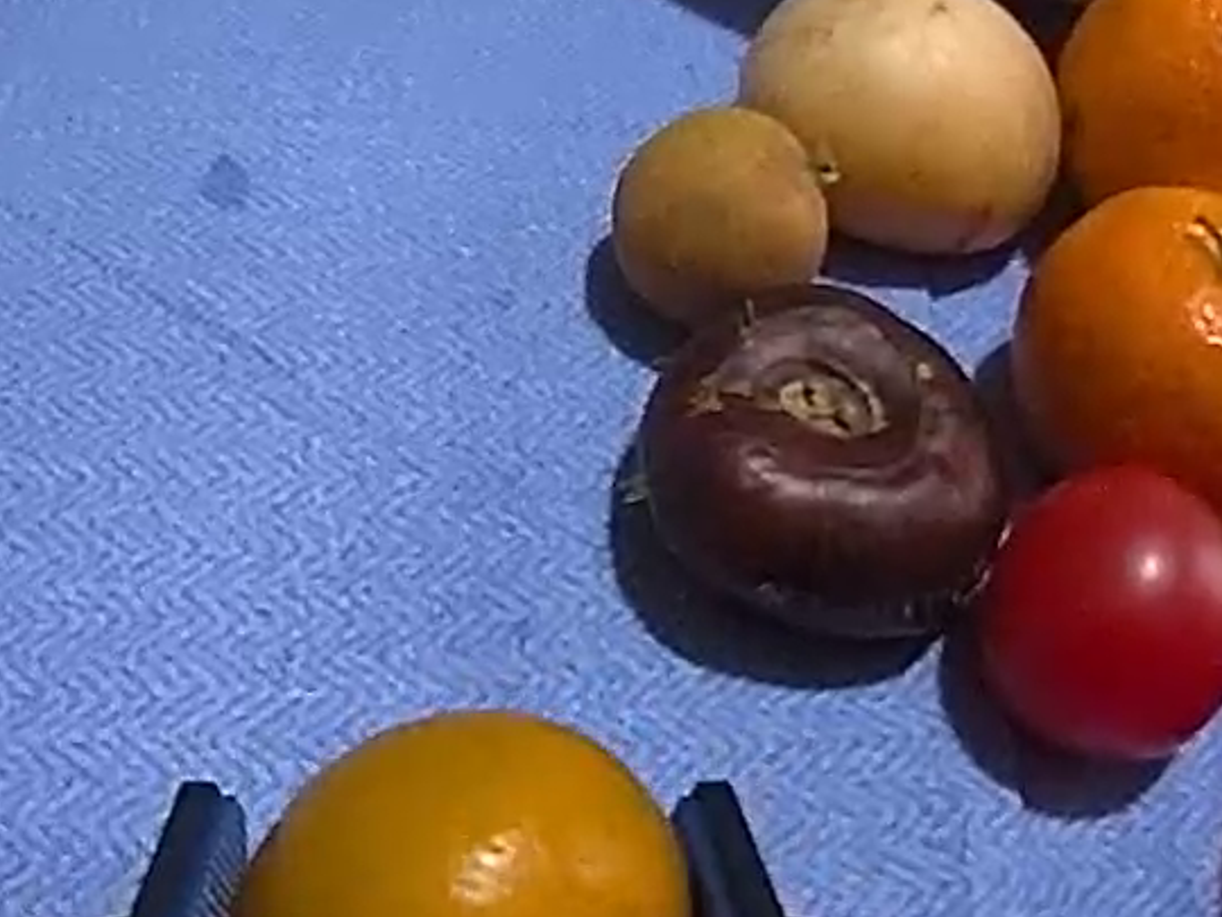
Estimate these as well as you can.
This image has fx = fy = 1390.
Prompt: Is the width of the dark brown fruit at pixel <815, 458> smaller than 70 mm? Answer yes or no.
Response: Yes

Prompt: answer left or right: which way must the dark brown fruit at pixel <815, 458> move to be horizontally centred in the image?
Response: Left

